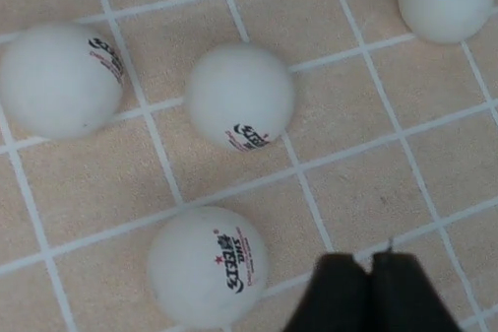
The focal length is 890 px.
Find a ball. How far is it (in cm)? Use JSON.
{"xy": [61, 69], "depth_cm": 28.9}
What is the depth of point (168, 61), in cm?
34.5
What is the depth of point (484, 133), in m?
0.39
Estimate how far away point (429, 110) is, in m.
0.38
